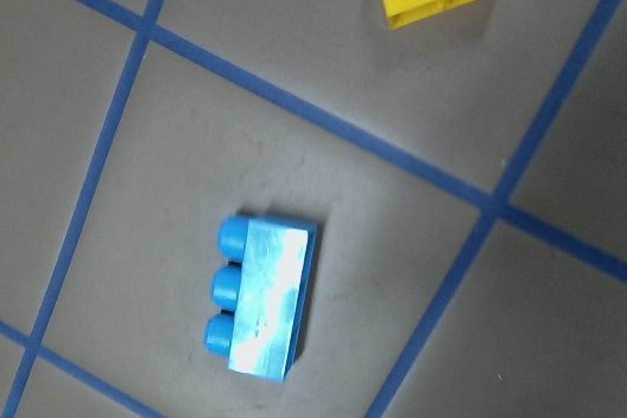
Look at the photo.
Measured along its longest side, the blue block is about 0.096 m.
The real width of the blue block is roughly 0.057 m.
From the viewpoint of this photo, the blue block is 0.320 m away.
